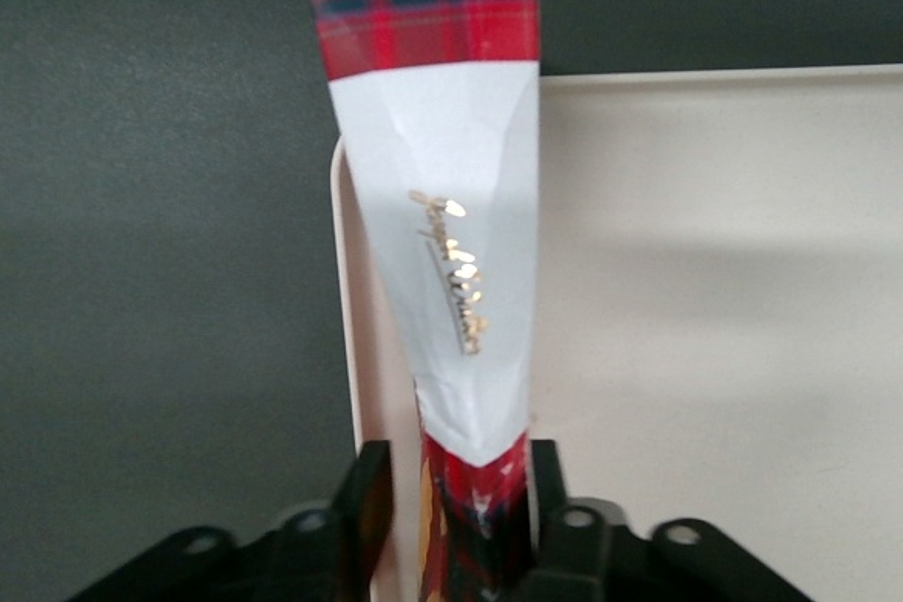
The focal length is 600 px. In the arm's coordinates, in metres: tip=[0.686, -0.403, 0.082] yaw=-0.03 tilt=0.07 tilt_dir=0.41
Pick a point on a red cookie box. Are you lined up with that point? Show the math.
Red cookie box: at (445, 252)
Where the gripper would land: (453, 466)
Error right in the picture ≈ 0.000 m
Error up in the picture ≈ 0.063 m
Picture right, in the arm's axes = (cos(yaw), sin(yaw)) = (cos(-0.03), sin(-0.03)) = (1.000, -0.030)
Picture up, in the arm's axes = (-sin(yaw), cos(yaw)) = (0.030, 1.000)
Move = error right × picture right + error up × picture up = 0.000 × (1.000, -0.030) + 0.063 × (0.030, 1.000) = (0.002, 0.063) m
New position = tip + move = (0.686, -0.403) + (0.002, 0.063) = (0.688, -0.340) m
Distance to move = √(0.002² + 0.063²) = 0.063 m
Lined up (within 0.02 m)? 0.063 ≥ 0.02, so no
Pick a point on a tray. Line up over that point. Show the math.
Tray: at (740, 360)
Where the gripper would land: (453, 466)
Error right in the picture ≈ 0.116 m
Error up in the picture ≈ 0.004 m
Picture right, in the arm's axes = (cos(yaw), sin(yaw)) = (cos(-0.03), sin(-0.03)) = (1.000, -0.030)
Picture up, in the arm's axes = (-sin(yaw), cos(yaw)) = (0.030, 1.000)
Move = error right × picture right + error up × picture up = 0.116 × (1.000, -0.030) + 0.004 × (0.030, 1.000) = (0.116, 0.001) m
New position = tip + move = (0.686, -0.403) + (0.116, 0.001) = (0.802, -0.402) m
Distance to move = √(0.116² + 0.001²) = 0.116 m
Lined up to begin with (within 0.02 m)? 0.116 ≥ 0.02, so no
